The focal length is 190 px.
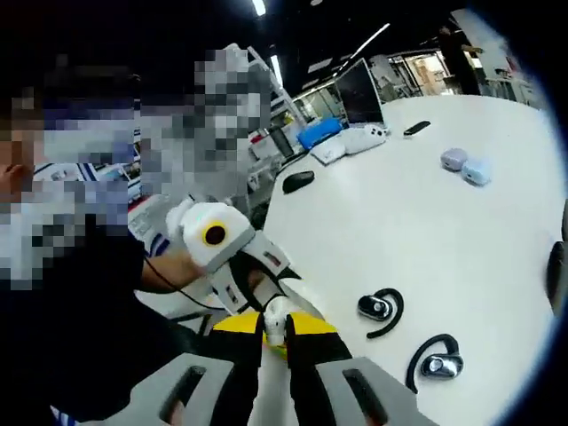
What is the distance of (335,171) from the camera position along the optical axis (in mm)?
449

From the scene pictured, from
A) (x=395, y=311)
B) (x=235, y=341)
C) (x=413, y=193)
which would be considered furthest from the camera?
(x=413, y=193)

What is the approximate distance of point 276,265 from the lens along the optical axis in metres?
0.192

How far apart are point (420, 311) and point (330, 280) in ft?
0.347

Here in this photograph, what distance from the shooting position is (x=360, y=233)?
226mm

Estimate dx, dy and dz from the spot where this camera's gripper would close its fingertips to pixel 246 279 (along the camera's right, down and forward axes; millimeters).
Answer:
(-51, 14, 103)

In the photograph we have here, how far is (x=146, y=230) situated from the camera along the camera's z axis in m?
1.137

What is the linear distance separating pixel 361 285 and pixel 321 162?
0.501m

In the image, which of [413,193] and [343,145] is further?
[343,145]

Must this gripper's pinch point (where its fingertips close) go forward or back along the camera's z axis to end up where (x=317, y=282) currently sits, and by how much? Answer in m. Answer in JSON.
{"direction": "forward", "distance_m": 0.077}

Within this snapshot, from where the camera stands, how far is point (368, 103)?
0.472 metres

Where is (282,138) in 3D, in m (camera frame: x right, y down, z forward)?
(0.033, -0.527, 1.054)

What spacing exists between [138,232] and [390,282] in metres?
1.419

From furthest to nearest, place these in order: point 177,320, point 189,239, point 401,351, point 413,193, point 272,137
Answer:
point 272,137 > point 177,320 > point 413,193 > point 189,239 > point 401,351

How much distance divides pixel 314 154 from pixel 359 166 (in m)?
0.328

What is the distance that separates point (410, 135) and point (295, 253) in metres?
0.430

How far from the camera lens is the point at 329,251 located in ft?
0.775

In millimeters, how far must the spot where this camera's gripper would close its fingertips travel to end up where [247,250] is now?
104

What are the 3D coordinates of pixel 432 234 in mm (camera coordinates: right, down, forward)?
(168, 11, 151)

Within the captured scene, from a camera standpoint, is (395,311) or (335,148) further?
(335,148)

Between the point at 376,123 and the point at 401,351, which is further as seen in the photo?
the point at 376,123

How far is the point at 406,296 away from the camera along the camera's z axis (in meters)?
0.126

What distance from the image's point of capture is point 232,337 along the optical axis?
73 millimetres

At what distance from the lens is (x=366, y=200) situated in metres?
0.275

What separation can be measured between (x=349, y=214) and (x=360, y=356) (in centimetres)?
20.8

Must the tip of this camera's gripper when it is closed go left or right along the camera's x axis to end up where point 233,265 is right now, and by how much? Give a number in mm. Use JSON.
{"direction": "left", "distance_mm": 63}

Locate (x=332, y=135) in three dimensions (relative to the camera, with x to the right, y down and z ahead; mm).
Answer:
(279, -453, 845)
